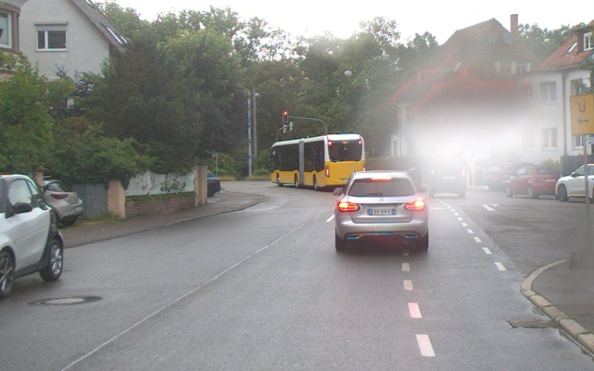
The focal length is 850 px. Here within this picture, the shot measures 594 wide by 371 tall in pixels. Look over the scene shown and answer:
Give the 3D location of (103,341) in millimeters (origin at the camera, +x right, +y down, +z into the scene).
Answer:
(-1765, 1365, 8006)

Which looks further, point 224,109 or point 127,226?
point 224,109

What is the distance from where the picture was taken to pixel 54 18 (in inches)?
1666

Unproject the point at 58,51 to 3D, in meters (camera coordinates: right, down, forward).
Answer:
(-12.19, -6.61, 44.96)

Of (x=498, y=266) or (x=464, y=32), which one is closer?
(x=498, y=266)

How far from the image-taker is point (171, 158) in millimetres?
32762

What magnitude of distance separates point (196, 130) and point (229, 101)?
413 centimetres

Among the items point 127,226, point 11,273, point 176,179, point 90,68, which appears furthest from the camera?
point 90,68

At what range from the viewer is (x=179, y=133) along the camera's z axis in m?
32.3

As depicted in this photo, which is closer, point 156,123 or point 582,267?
point 582,267

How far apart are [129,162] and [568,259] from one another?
18.2m

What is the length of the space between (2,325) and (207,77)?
2777 cm

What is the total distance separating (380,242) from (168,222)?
15.8m

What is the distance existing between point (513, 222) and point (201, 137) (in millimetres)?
17206

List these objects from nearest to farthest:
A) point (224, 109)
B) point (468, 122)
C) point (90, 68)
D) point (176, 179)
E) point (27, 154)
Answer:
point (27, 154), point (176, 179), point (224, 109), point (90, 68), point (468, 122)

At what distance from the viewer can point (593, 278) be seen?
12.0m

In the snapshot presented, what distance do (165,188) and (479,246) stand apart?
18492 millimetres

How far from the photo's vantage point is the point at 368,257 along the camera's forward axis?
15192 millimetres

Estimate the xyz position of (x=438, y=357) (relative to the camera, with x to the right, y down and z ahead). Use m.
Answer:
(1.24, 1.44, 7.36)

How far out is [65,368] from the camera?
6947 mm

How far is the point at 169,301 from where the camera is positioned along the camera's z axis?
10.3 meters

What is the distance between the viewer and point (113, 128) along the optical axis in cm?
3323

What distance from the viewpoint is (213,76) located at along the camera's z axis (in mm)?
36902
